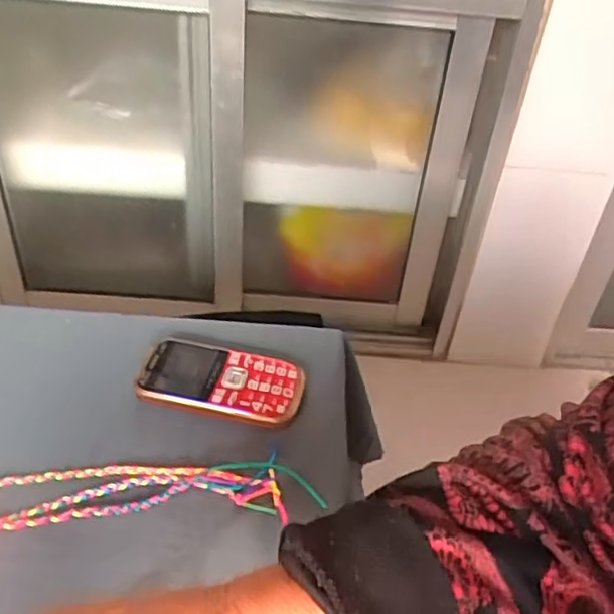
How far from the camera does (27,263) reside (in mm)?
1126

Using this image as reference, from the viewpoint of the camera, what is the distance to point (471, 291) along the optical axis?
1.25 meters

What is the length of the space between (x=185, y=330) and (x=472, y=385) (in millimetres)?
805

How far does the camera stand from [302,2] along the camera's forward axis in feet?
2.90

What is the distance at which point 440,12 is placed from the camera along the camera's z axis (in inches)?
35.57

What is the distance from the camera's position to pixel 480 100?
128.0cm

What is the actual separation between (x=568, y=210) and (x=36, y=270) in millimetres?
964

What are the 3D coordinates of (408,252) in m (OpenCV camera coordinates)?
(0.196, -0.107, 1.250)

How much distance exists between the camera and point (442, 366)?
124.0 cm

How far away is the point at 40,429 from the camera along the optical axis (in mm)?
545

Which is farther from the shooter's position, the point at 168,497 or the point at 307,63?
the point at 307,63

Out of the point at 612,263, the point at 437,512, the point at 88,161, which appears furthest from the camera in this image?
the point at 612,263

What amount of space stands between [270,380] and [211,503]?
11.0cm

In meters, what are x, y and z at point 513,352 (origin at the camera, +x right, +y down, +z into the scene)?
(0.416, 0.092, 1.293)

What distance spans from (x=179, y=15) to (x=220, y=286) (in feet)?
1.61

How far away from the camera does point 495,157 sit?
113.3 centimetres

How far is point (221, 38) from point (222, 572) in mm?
720

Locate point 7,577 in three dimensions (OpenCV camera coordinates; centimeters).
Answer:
(-18.2, 16.4, 39.1)

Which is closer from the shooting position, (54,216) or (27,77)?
(27,77)

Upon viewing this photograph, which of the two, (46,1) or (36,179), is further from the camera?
(36,179)

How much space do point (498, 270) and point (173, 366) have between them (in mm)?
862

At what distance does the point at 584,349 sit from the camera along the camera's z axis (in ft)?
4.12

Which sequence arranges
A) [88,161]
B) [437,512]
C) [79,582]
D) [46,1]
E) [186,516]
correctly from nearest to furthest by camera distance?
[437,512]
[79,582]
[186,516]
[46,1]
[88,161]
